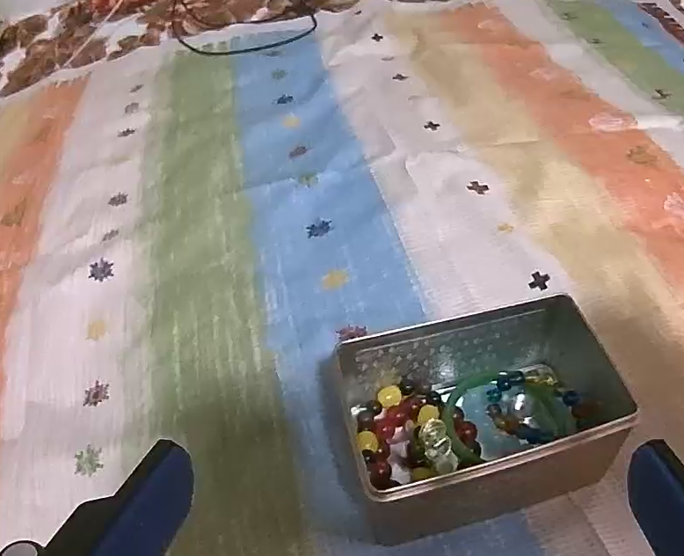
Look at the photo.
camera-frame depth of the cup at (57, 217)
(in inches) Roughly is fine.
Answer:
no cup in this image
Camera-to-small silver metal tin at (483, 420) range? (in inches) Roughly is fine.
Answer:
12
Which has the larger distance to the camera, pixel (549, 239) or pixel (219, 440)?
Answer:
pixel (549, 239)
